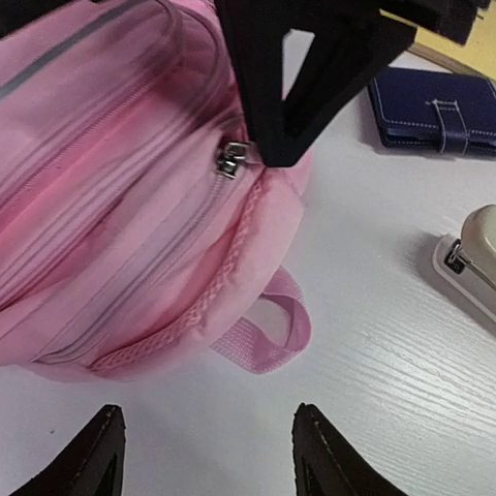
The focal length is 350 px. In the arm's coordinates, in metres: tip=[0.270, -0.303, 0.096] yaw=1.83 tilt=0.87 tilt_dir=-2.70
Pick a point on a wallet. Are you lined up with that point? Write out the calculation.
Wallet: pixel (445, 113)
Going straight down, the gripper lands at: (253, 403)
Gap right in the image ≈ 0.143 m
Gap up in the image ≈ 0.163 m
Image right, in the arm's axes = (cos(yaw), sin(yaw)) = (cos(1.83), sin(1.83)) = (-0.256, 0.967)
Image up, in the arm's axes = (-sin(yaw), cos(yaw)) = (-0.967, -0.256)
Move = gap right · image right + gap up · image up = 0.143 · (-0.256, 0.967) + 0.163 · (-0.967, -0.256) = (-0.194, 0.097) m
Goal = tip + move = (0.270, -0.303) + (-0.194, 0.097) = (0.076, -0.206) m
Length of the move = √((-0.194)² + 0.097²) = 0.217 m
Lined up (within 0.02 m)? 0.217 ≥ 0.02, so no
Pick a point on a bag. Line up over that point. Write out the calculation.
Bag: pixel (92, 224)
Going straight down, the gripper lands at: (253, 403)
Gap right in the image ≈ -0.056 m
Gap up in the image ≈ 0.076 m
Image right, in the arm's axes = (cos(yaw), sin(yaw)) = (cos(1.83), sin(1.83)) = (-0.256, 0.967)
Image up, in the arm's axes = (-sin(yaw), cos(yaw)) = (-0.967, -0.256)
Move = gap right · image right + gap up · image up = -0.056 · (-0.256, 0.967) + 0.076 · (-0.967, -0.256) = (-0.059, -0.074) m
Goal = tip + move = (0.270, -0.303) + (-0.059, -0.074) = (0.211, -0.377) m
Length of the move = √((-0.059)² + (-0.074)²) = 0.095 m
Lined up to begin with (within 0.02 m)? 0.095 ≥ 0.02, so no
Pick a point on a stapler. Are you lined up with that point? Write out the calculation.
Stapler: pixel (494, 264)
Going straight down, the gripper lands at: (253, 403)
Gap right in the image ≈ 0.125 m
Gap up in the image ≈ 0.052 m
Image right, in the arm's axes = (cos(yaw), sin(yaw)) = (cos(1.83), sin(1.83)) = (-0.256, 0.967)
Image up, in the arm's axes = (-sin(yaw), cos(yaw)) = (-0.967, -0.256)
Move = gap right · image right + gap up · image up = 0.125 · (-0.256, 0.967) + 0.052 · (-0.967, -0.256) = (-0.082, 0.108) m
Goal = tip + move = (0.270, -0.303) + (-0.082, 0.108) = (0.188, -0.195) m
Length of the move = √((-0.082)² + 0.108²) = 0.136 m
Lined up (within 0.02 m)? 0.136 ≥ 0.02, so no
